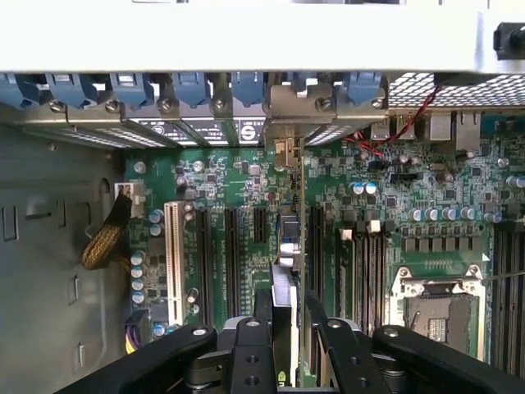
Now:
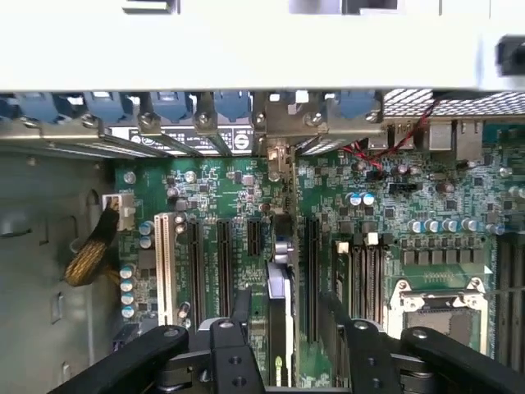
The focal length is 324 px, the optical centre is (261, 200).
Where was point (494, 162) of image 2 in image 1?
[492, 152]
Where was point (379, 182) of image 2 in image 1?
[381, 172]
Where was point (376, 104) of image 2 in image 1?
[382, 92]
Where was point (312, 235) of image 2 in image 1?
[316, 223]
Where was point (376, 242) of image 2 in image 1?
[378, 230]
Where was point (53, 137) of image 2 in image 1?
[78, 121]
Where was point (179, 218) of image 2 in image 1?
[188, 206]
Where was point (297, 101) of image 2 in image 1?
[307, 86]
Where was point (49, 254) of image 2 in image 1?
[66, 237]
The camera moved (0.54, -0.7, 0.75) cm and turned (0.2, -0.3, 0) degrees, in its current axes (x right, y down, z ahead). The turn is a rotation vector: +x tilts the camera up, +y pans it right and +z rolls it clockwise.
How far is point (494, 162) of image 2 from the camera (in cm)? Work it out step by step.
Same point in image 1: (492, 152)
Lens distortion: small
With the camera's turn undone = (492, 152) rotated by (-0.2, 0.3, 0) degrees = (494, 153)
Shift in y = 153 − 162 = -9 px, too small to triangulate
Depth ≈ 23.3 cm
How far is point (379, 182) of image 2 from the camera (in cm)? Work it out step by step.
Same point in image 1: (381, 172)
Lens distortion: small
With the camera's turn undone = (381, 172) rotated by (-0.2, 0.3, 0) degrees = (383, 173)
Shift in y = 173 − 182 = -9 px, too small to triangulate
Depth ≈ 23.0 cm
